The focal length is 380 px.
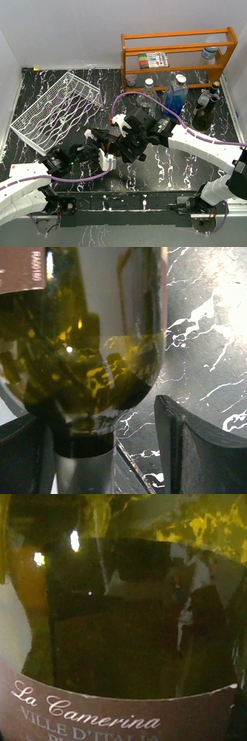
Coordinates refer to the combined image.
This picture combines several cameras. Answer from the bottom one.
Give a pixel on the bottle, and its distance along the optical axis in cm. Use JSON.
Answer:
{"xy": [131, 595], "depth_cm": 6.7}

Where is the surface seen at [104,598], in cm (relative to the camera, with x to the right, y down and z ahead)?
(-0.3, -0.3, 6.7)

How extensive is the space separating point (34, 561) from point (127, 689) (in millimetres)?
29

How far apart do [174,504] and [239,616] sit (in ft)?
0.082

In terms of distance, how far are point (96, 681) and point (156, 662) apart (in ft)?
0.039

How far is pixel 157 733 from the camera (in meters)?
0.075

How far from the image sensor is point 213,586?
0.070 metres

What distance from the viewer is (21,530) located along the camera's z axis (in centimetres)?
7.0

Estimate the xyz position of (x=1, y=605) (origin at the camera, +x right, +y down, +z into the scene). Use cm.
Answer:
(-2.4, -0.2, 7.7)

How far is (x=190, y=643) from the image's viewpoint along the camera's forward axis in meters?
0.071

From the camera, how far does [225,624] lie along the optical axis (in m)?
0.073

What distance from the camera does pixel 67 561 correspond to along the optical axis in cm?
6.8

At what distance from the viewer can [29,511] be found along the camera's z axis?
0.229 feet

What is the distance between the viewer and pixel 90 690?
7.2 centimetres
